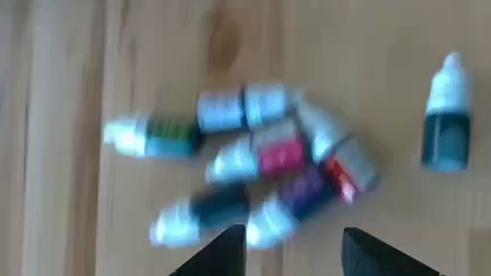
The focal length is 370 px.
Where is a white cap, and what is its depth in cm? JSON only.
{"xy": [450, 99], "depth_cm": 15.9}
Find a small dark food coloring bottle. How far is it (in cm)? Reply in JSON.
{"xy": [446, 127], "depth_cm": 15.6}
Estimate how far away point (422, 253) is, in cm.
17.3
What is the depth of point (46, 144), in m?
0.210
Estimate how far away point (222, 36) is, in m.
0.195
